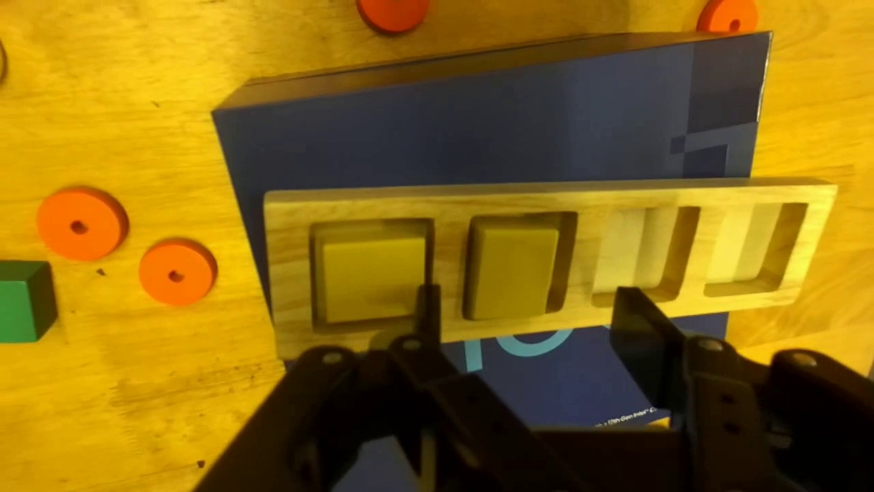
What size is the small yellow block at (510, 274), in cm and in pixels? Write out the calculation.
Actual span ~ 3.6 cm
Edges: (507, 317), (516, 217)
Span in the image = sqrt((516 - 507)**2 + (317 - 217)**2) = 100 px
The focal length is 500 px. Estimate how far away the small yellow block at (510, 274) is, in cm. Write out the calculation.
Distance = focal length * actual span / span in the image = 500 * 3.6 / 100 = 18.0 cm
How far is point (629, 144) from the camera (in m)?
0.180
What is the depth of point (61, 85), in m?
0.230
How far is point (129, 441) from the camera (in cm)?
30.6
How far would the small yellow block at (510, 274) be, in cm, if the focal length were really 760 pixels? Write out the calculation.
Distance = focal length * actual span / span in the image = 760 * 3.6 / 100 = 27.4 cm
